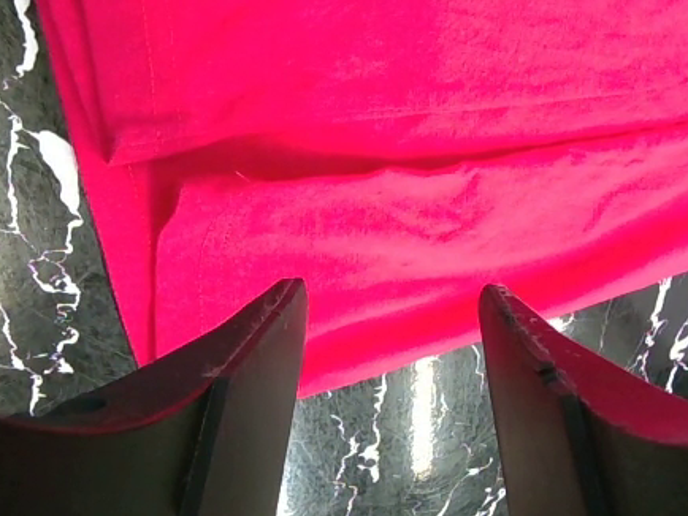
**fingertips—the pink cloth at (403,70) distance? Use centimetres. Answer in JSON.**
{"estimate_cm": 9.1}

